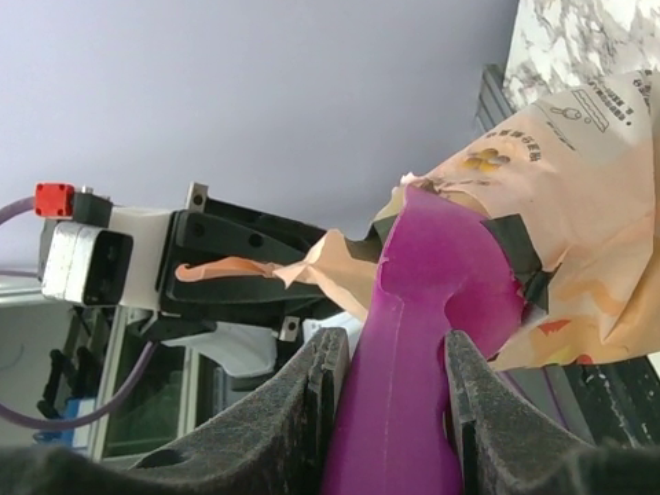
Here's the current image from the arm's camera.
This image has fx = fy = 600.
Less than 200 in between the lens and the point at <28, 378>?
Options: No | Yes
Yes
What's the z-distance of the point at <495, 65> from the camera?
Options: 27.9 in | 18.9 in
27.9 in
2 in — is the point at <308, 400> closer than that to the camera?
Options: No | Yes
No
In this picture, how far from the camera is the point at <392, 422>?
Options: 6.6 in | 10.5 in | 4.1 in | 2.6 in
4.1 in
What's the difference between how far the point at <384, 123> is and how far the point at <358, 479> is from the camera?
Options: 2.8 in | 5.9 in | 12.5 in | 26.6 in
26.6 in
